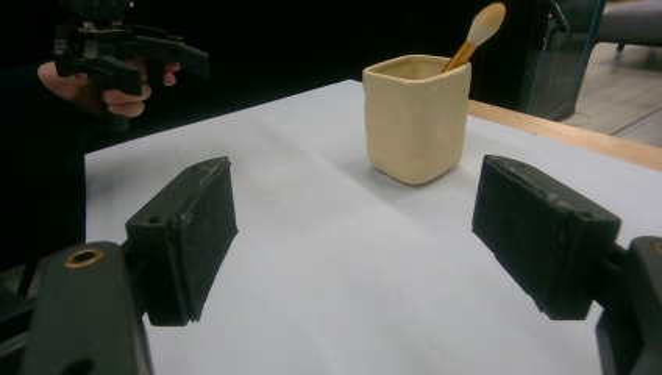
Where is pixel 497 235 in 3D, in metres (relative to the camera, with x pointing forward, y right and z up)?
(0.096, 0.047, -0.014)

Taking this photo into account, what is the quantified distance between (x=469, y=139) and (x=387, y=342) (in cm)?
30.2

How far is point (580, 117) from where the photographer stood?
212.0 centimetres

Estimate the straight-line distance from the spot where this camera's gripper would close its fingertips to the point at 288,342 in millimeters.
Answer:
142

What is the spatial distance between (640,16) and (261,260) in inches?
149.31

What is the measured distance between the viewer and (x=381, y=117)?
0.330 m

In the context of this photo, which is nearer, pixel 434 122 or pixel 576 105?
pixel 434 122

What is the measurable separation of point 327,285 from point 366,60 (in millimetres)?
865

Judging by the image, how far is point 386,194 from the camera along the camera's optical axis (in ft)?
1.127

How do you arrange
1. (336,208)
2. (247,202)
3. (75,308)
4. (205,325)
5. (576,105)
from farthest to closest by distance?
(576,105) → (247,202) → (336,208) → (205,325) → (75,308)

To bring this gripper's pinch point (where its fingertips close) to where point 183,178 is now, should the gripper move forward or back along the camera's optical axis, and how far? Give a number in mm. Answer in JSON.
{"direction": "back", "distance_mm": 24}

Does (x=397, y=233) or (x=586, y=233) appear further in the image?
(x=397, y=233)

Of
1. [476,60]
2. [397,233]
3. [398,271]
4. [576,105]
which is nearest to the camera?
[398,271]

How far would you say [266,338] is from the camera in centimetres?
21.9

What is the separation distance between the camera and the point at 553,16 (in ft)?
4.627

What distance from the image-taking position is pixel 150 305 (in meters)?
0.073

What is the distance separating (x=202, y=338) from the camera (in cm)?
22.5

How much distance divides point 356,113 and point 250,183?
0.237 meters

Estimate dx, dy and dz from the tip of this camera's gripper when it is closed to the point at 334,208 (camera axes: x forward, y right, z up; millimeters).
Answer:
(221, -4, -14)

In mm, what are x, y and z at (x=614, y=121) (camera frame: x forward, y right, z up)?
(2035, 1716, 399)

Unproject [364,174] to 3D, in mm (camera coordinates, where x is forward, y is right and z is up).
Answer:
(382, 38, 15)

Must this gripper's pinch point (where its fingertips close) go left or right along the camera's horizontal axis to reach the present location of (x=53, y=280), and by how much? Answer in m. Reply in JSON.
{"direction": "left", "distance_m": 0.057}

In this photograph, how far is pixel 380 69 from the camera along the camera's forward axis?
348mm

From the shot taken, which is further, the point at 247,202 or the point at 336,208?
the point at 247,202

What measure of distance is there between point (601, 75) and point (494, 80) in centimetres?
195.4

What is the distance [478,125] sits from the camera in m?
0.459

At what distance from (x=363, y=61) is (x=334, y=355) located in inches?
35.82
